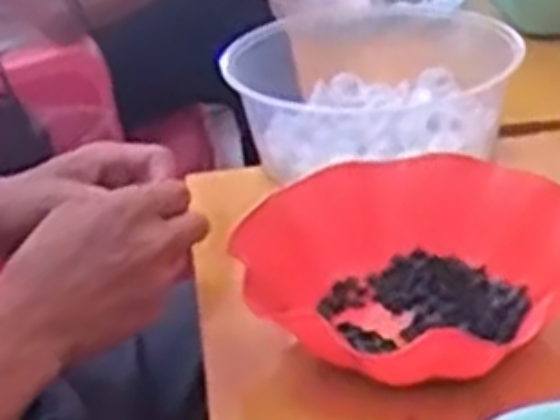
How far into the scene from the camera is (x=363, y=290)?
34.30 inches

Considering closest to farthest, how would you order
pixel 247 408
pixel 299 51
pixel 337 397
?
pixel 337 397, pixel 247 408, pixel 299 51

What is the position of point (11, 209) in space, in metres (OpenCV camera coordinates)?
(-0.187, -0.001, 0.891)

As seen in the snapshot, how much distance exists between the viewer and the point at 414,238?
0.89m

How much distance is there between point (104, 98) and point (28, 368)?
77.0 centimetres

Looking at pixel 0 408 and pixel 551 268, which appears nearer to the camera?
pixel 0 408

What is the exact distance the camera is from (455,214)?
35.13 inches

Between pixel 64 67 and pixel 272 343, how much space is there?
0.55 metres

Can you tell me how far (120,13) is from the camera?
140.1cm

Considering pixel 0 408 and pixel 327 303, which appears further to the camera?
pixel 327 303

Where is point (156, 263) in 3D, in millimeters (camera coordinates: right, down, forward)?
(-71, 31, 738)

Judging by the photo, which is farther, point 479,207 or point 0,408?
point 479,207

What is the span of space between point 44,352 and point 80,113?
780 mm

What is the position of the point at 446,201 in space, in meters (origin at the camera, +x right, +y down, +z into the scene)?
(0.119, -0.006, 0.895)

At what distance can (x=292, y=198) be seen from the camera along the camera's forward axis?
875 millimetres

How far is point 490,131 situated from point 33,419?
438 mm

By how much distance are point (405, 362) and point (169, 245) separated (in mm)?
153

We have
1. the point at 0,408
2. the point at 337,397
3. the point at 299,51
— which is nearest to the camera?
the point at 0,408

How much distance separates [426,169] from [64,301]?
313 millimetres

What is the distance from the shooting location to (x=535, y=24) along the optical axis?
1.27 metres

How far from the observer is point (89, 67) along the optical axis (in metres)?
1.36

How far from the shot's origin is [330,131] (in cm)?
106.9

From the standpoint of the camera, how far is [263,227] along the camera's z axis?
85.1cm
